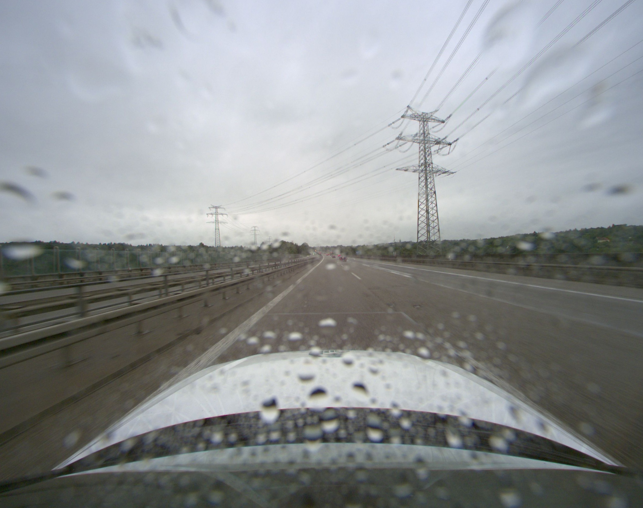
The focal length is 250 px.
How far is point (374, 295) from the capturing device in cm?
937

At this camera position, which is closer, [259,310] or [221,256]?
[259,310]

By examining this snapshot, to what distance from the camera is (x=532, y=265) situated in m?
17.4

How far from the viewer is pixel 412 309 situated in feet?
22.6

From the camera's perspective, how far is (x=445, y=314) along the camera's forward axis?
6365mm

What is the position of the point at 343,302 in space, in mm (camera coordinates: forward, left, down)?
(8254, -729, 1566)

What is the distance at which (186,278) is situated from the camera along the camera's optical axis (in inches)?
437

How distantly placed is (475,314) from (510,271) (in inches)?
657

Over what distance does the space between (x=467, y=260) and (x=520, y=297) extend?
62.0ft

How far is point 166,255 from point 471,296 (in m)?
43.2

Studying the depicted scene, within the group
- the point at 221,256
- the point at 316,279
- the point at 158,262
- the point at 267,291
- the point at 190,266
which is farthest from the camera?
the point at 221,256

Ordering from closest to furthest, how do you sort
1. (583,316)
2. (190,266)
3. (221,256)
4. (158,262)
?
1. (583,316)
2. (158,262)
3. (190,266)
4. (221,256)

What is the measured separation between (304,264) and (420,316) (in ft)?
102

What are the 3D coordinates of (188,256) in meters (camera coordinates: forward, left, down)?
(45.64, 23.85, 0.48)

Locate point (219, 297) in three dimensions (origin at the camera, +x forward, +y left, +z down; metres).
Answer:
(9.07, 3.64, 1.55)

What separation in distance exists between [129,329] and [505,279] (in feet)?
57.0

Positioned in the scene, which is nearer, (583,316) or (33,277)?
(583,316)

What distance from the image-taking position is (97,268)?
2780cm

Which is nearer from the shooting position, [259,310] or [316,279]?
[259,310]

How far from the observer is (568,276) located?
14.3m

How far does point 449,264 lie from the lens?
30.1m

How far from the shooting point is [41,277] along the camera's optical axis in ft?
73.1

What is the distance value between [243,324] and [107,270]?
3222 cm
